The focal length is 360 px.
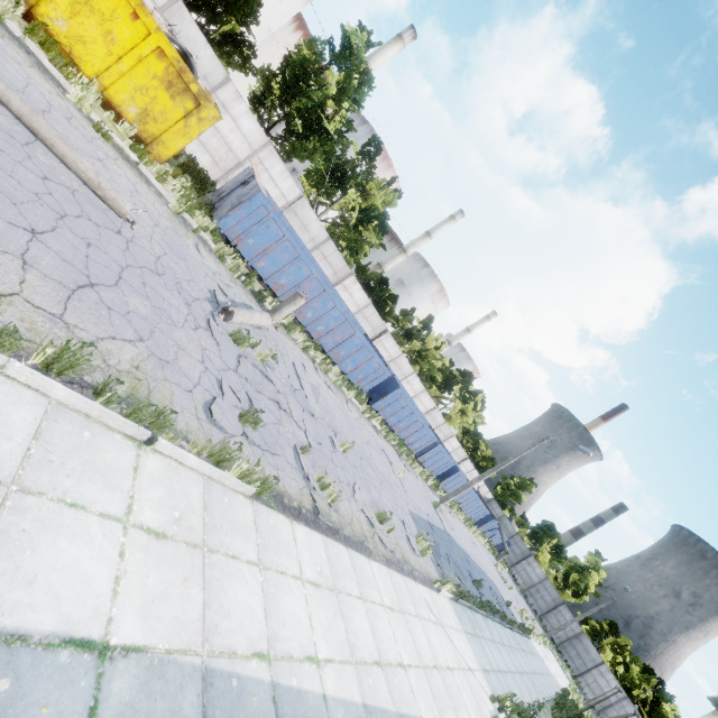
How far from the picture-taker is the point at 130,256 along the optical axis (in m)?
6.59

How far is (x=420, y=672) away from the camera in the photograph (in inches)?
280

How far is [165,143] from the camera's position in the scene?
35.8 ft

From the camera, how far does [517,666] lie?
627 inches

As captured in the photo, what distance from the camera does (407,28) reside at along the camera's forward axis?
4094 cm

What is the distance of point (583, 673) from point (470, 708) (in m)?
45.5

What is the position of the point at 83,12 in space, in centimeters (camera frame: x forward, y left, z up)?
(893, 685, 861)

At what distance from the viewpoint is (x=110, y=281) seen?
18.2 ft

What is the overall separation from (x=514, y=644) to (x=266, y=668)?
20573 millimetres

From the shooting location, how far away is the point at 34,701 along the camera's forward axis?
221cm

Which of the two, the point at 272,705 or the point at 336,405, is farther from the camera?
the point at 336,405

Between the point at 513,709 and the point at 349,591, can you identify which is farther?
the point at 513,709

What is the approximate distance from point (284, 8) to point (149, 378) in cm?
5133

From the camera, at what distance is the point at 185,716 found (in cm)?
292

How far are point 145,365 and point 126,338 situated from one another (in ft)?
1.51

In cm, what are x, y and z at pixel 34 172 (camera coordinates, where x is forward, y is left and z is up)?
(546, 494, 284)

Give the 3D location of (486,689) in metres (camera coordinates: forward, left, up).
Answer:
(10.17, -3.61, -9.36)

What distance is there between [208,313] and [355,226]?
1790cm

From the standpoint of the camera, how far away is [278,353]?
37.0 ft

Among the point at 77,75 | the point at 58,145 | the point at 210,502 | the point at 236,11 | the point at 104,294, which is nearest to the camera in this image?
the point at 210,502

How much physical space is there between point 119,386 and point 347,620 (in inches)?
198

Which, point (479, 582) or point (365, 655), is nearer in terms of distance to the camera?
point (365, 655)

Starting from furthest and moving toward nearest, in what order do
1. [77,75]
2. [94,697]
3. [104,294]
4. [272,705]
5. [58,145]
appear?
[77,75] → [58,145] → [104,294] → [272,705] → [94,697]
